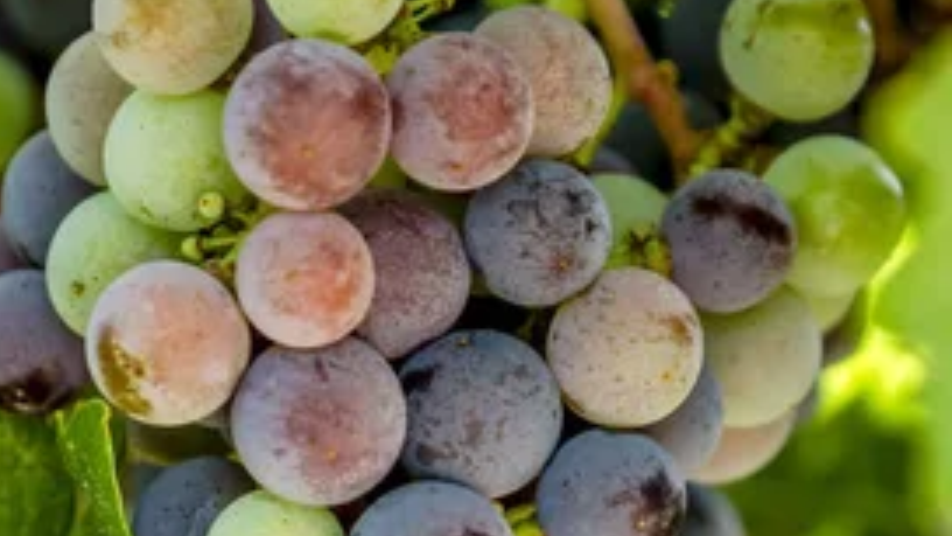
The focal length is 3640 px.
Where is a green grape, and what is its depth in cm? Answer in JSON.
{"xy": [838, 211], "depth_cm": 31.1}
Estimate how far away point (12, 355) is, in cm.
30.7
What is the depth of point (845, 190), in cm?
31.1
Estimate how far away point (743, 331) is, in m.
0.310
